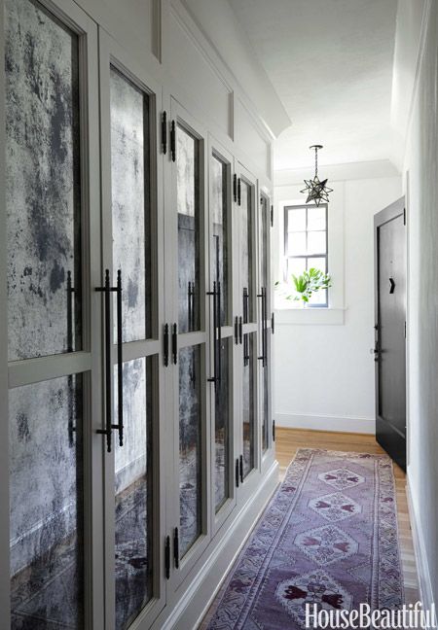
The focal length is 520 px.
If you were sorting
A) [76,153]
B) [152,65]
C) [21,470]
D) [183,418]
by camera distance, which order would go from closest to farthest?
[21,470] < [76,153] < [152,65] < [183,418]

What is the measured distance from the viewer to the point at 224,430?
8.57 ft

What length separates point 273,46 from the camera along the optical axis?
9.12ft

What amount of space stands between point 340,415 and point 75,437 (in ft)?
14.4

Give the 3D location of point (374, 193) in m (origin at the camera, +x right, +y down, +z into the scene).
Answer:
(1.56, -1.22, 5.21)

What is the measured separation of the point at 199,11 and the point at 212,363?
4.85 ft

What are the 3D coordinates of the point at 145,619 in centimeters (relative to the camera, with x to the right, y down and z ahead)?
(-24, 99, 168)

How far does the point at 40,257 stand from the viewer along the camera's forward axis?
3.97 ft

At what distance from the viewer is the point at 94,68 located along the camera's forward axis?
140cm

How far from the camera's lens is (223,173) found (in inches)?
105

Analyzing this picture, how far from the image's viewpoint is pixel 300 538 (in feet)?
9.54

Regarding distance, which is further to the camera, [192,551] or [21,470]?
[192,551]

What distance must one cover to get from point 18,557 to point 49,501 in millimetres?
136

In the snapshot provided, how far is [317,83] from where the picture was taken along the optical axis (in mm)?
3248

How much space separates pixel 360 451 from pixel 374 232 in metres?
1.98

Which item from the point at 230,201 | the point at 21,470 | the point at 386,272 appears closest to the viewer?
the point at 21,470

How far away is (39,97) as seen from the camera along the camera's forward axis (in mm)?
1212

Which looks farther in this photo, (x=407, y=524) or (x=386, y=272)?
(x=386, y=272)

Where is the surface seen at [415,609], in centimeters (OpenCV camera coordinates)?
(83, 125, 220)

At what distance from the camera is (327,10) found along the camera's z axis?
8.04 feet

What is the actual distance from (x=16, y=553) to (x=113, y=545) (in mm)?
403

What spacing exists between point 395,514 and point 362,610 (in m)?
1.12

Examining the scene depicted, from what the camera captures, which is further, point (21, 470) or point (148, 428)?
point (148, 428)
